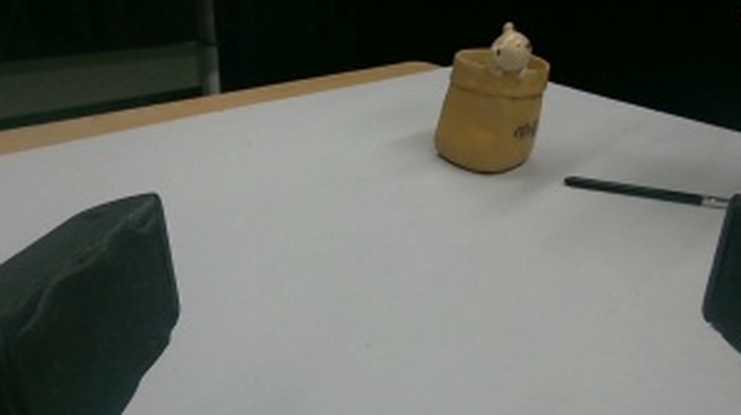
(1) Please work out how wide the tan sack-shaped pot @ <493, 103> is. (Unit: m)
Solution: Something like 0.072 m.
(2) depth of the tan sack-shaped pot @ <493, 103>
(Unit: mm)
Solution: It's roughly 391 mm from the lens.
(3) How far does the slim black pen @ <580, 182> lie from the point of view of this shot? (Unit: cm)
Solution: Roughly 41.5 cm from the viewpoint.
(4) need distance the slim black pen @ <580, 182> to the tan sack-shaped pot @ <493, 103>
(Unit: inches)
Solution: ~3.7 in
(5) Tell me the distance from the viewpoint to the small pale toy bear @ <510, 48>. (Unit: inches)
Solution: Close to 14.3 in.
